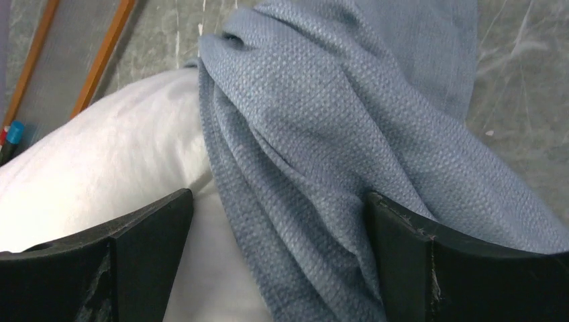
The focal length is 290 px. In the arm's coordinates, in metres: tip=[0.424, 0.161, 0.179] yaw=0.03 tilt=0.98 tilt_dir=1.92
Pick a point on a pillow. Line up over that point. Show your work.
Pillow: at (115, 162)
Spot straight below the gripper: (278, 196)
Offset right in the image ≈ -0.078 m
Offset up in the image ≈ 0.018 m
Image right, in the arm's axes = (cos(yaw), sin(yaw)) = (cos(0.03), sin(0.03)) = (1.000, 0.030)
Image up, in the arm's axes = (-sin(yaw), cos(yaw)) = (-0.030, 1.000)
Move = offset right × image right + offset up × image up = -0.078 × (1.000, 0.030) + 0.018 × (-0.030, 1.000) = (-0.079, 0.016) m
New position = tip + move = (0.424, 0.161) + (-0.079, 0.016) = (0.345, 0.177) m
Distance to move = √((-0.079)² + 0.016²) = 0.081 m
Lined up already (within 0.02 m)? 0.081 ≥ 0.02, so no
